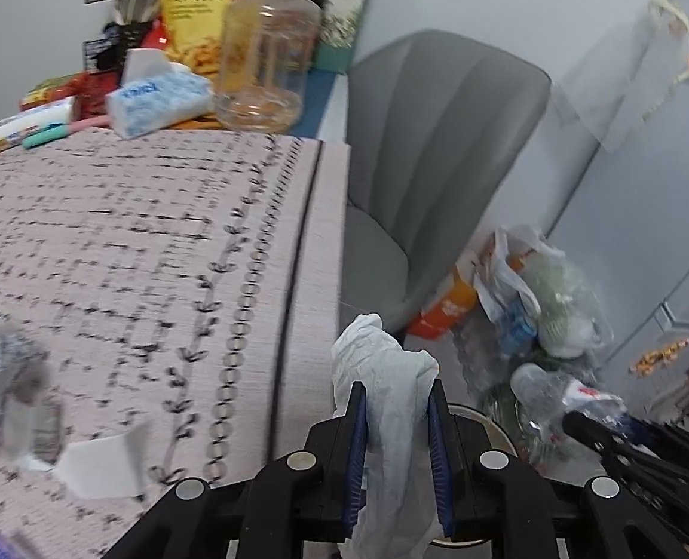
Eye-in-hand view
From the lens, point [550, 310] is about 796 millimeters away.
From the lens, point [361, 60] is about 748 millimeters away.
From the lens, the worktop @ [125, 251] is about 262 millimeters away.
